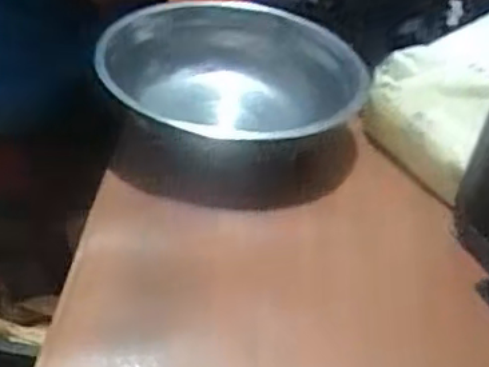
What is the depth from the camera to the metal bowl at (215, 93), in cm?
63.5
